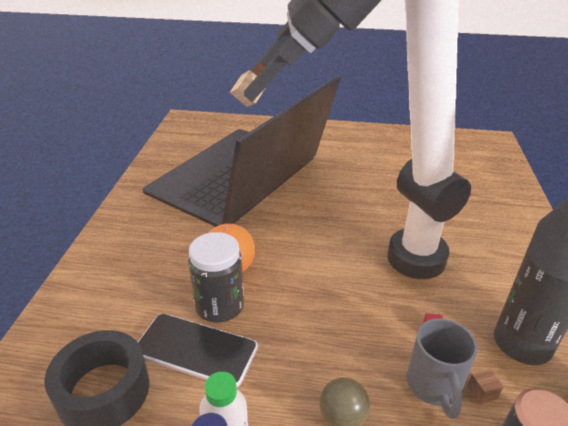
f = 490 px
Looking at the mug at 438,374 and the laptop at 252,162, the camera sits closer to the mug.
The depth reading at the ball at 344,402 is 52.5 cm.
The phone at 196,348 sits 63.4 cm from the camera.
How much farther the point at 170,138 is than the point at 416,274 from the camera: 36.5 cm.
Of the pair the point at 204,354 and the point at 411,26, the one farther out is the point at 204,354.
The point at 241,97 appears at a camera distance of 46.9 cm.
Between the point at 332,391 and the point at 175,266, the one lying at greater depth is the point at 175,266.
